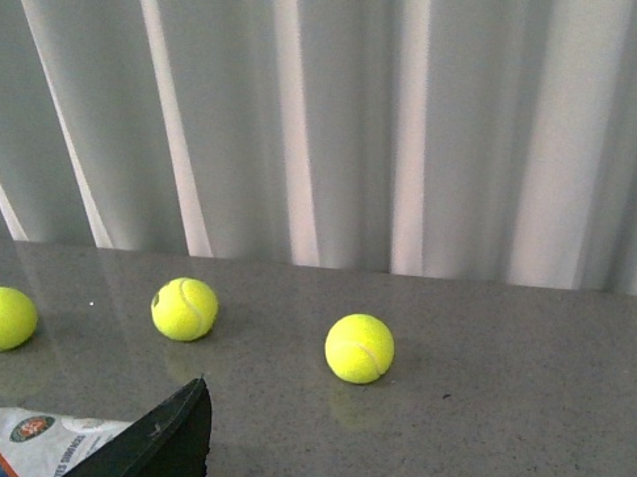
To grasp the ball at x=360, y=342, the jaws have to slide left.
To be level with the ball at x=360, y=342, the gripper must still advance 323 mm.
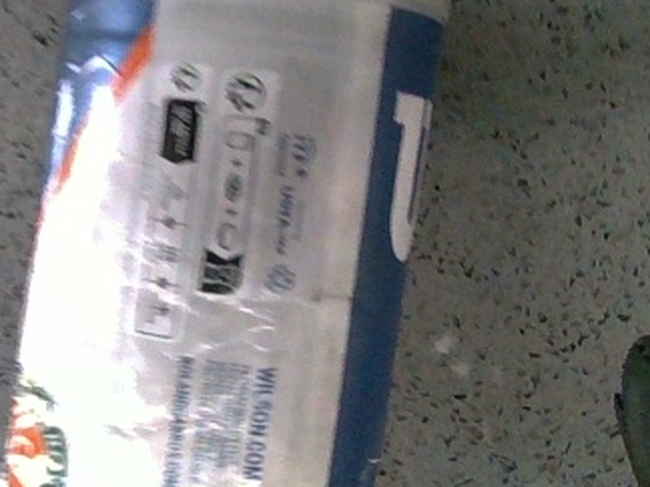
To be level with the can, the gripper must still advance 37 mm.
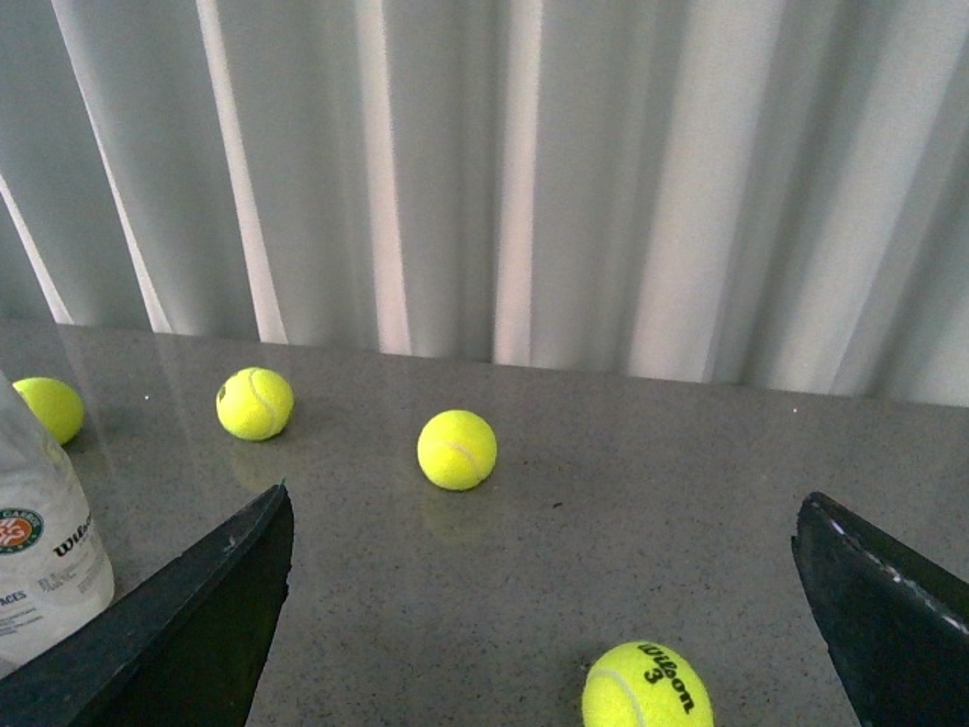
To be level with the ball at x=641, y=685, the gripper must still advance 104 mm.
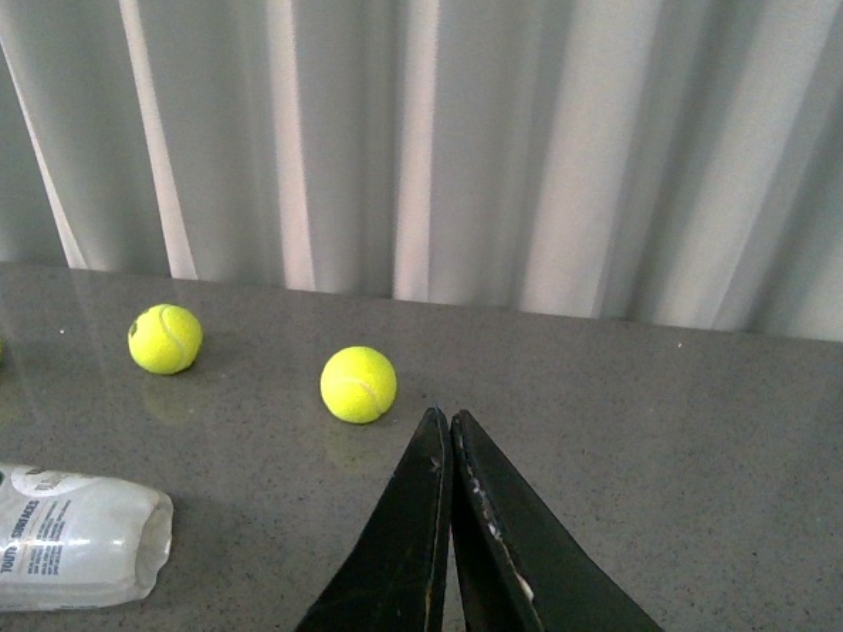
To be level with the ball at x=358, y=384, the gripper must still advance 305 mm.
